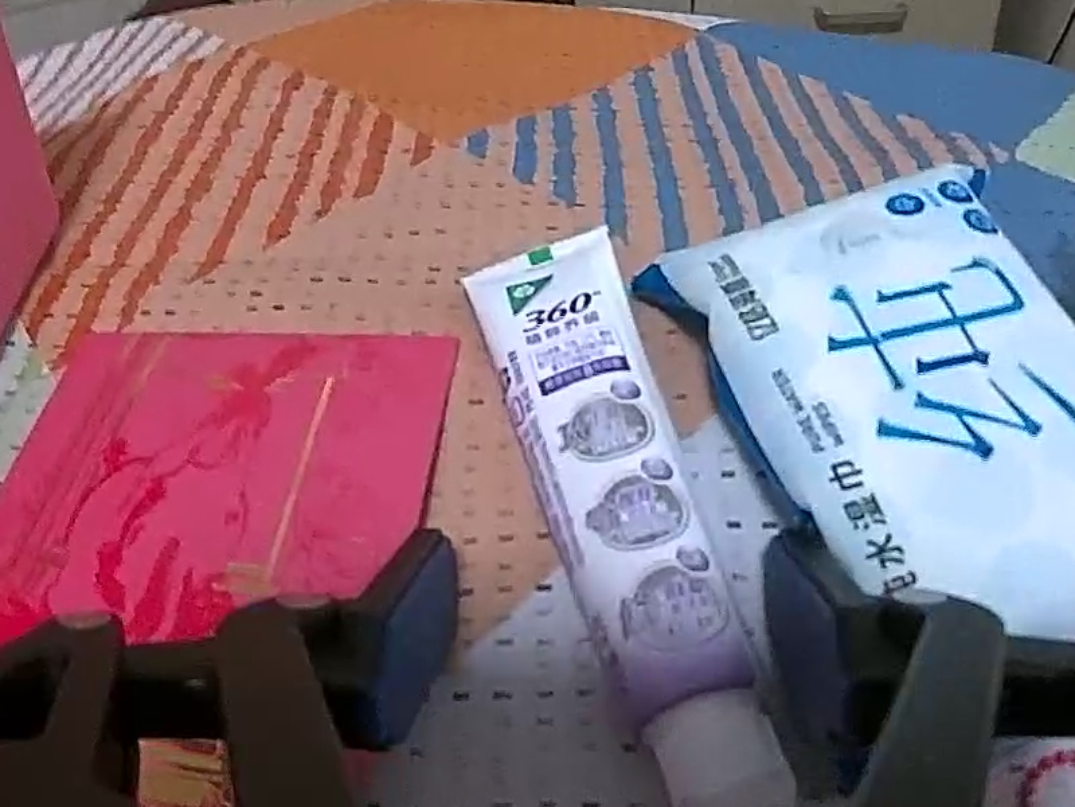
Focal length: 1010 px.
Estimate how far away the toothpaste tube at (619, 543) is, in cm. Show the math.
True size: about 2.2 cm
Endpoints: (565, 562), (698, 516)
Apparent size = sqrt((698 - 565)^2 + (562 - 516)^2) = 141 px
Distance = focal length * true size / apparent size = 1010 * 2.2 / 141 = 15.8 cm
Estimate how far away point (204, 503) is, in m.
0.17
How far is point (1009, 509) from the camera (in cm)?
14.2
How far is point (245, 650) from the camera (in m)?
0.09
